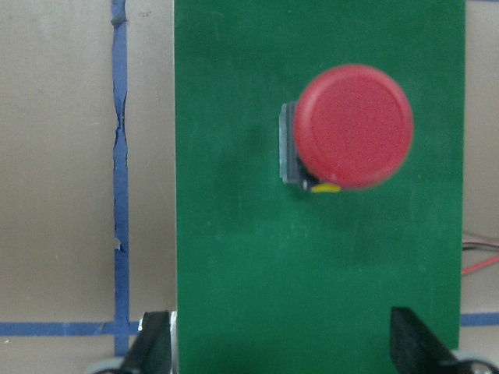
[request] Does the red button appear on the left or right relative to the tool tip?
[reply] right
